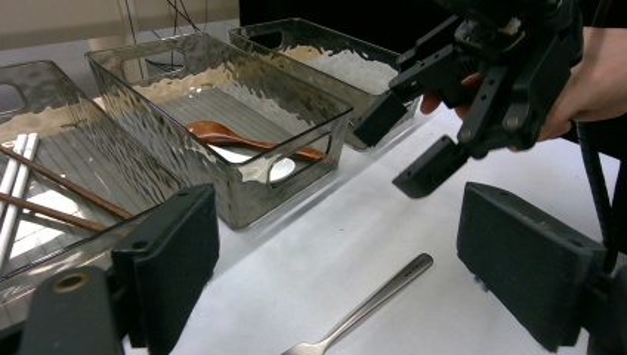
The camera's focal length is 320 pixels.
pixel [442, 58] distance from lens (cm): 21
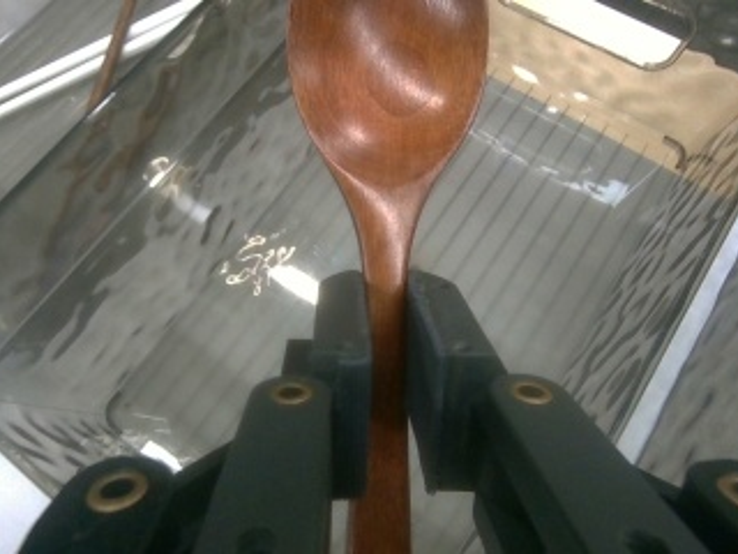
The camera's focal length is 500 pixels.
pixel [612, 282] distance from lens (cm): 22
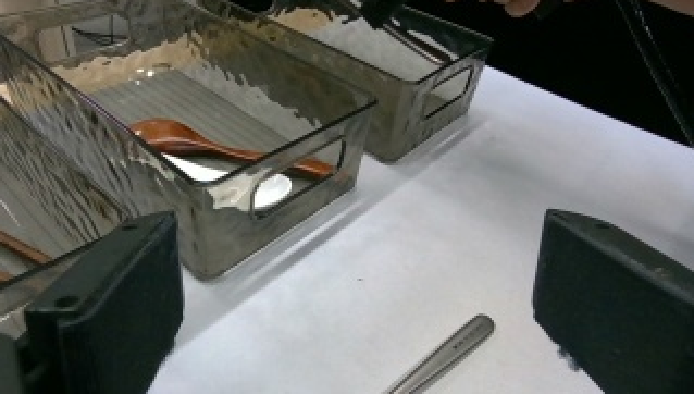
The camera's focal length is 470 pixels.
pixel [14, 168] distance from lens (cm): 30
